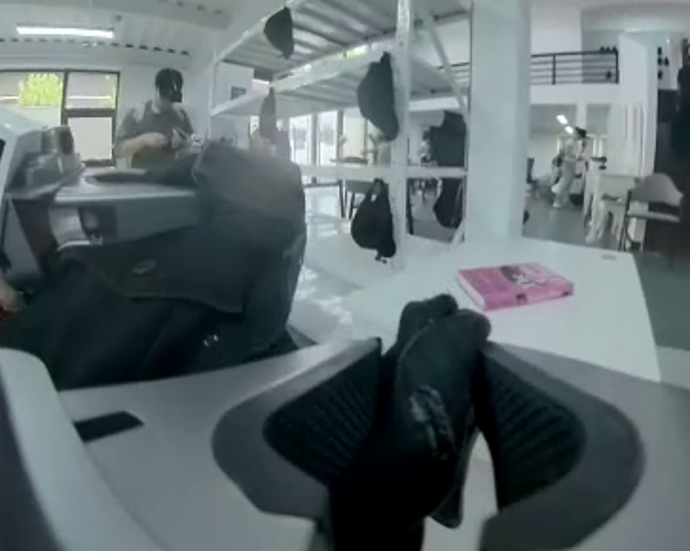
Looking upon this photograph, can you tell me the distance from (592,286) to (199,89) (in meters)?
5.783

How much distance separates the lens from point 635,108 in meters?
1.581

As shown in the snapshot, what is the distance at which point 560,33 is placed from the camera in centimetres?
330.2

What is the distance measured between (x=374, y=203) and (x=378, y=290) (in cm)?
35.6

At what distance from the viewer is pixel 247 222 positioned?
0.203 metres

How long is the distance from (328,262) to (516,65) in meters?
1.149

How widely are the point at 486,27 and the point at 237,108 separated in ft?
5.215

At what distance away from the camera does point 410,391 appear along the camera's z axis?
0.330 ft

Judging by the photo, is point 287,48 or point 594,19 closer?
point 287,48

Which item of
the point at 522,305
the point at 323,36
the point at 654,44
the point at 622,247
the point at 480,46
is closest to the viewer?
the point at 522,305

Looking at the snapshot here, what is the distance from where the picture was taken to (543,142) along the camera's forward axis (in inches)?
184.89

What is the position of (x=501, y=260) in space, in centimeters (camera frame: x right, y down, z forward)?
(47.5, -3.0, 79.5)

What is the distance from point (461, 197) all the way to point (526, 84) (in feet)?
2.532

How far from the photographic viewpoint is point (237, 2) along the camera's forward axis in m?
2.314

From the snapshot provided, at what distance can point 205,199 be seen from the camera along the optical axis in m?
0.192

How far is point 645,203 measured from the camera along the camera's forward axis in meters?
1.541

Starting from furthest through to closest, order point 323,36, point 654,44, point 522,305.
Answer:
point 654,44
point 323,36
point 522,305

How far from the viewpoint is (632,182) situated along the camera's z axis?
163.4 centimetres

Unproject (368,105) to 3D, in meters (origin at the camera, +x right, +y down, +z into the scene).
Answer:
(0.050, -0.520, 0.782)

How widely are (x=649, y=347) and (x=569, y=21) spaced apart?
23.153ft

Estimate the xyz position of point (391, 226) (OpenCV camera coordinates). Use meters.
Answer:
(0.146, -0.156, 0.907)

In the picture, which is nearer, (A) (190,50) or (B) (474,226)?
(B) (474,226)

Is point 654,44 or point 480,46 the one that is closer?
point 480,46
